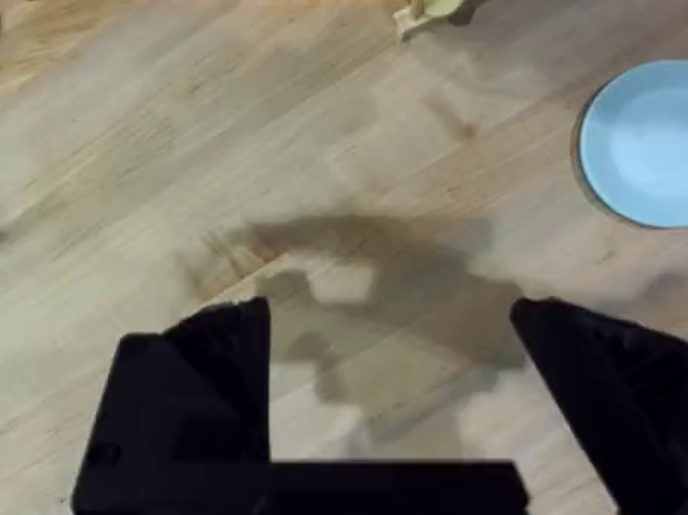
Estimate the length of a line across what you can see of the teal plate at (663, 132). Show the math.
True span ≈ 11.3 cm
Edge pixels: (662, 61), (662, 227)
Span in pixels = 227 - 61 = 166 px
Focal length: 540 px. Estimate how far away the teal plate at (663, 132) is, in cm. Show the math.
Distance = focal length * true span / span in pixels = 540 * 11.3 / 166 = 36.8 cm
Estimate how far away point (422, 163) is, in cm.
39.5
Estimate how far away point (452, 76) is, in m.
0.393
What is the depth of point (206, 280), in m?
0.413
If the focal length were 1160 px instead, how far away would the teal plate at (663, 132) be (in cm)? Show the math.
Distance = focal length * true span / span in pixels = 1160 * 11.3 / 166 = 79.0 cm
